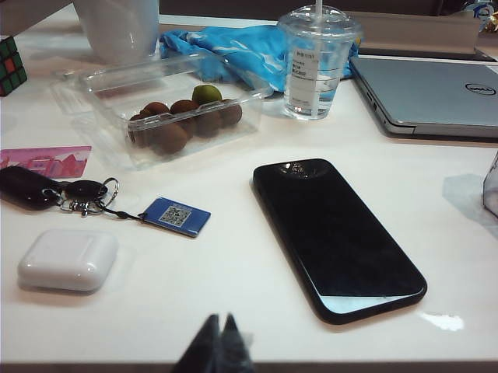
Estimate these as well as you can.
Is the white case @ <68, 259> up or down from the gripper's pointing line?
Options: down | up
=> down
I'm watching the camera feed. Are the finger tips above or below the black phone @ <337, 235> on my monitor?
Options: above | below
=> below
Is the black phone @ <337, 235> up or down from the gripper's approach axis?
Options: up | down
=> down
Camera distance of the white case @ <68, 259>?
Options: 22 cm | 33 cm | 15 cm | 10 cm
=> 22 cm
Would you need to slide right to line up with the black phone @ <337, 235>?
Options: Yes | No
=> Yes
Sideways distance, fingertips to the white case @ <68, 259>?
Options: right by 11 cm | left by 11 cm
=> left by 11 cm
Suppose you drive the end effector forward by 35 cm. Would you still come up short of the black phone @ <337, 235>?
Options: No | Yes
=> No
